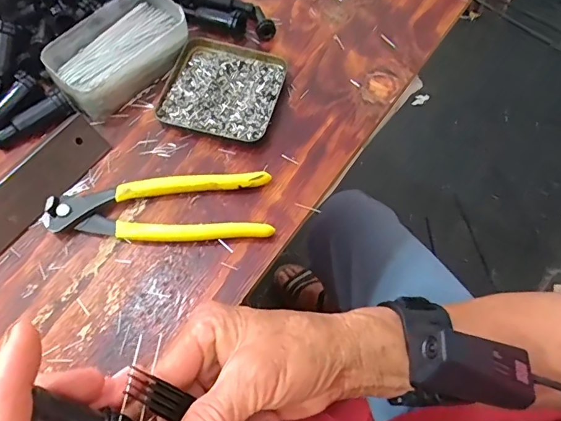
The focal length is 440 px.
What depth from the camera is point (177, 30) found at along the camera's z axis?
38.7 centimetres

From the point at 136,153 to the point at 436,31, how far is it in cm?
29.4

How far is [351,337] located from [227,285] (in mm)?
105

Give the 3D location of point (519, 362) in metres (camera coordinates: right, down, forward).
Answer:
(0.130, 0.083, 0.239)

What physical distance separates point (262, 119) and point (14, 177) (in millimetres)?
193

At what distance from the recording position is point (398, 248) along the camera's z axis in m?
0.559

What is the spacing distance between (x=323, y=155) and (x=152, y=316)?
0.604 feet

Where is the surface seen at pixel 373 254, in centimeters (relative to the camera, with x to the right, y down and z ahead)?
(12.0, 5.7, 56.2)

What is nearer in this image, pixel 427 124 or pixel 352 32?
pixel 352 32

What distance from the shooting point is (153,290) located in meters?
0.318

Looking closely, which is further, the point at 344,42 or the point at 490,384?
the point at 344,42

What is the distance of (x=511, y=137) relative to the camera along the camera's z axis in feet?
4.114

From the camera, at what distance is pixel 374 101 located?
0.391 m

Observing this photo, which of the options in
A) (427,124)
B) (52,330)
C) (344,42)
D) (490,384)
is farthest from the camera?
(427,124)

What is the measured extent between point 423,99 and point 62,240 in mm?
1069

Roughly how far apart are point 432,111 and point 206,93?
3.248ft

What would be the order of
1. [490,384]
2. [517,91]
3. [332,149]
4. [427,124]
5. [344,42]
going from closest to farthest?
[490,384]
[332,149]
[344,42]
[517,91]
[427,124]

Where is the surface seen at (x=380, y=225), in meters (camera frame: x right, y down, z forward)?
(0.130, 0.019, 0.571)

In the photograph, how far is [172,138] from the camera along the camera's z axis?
1.213 feet

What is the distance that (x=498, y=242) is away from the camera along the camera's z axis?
41.74 inches

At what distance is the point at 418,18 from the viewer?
43.0cm

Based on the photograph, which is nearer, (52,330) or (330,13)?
(52,330)

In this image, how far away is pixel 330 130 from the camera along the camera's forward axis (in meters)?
0.376
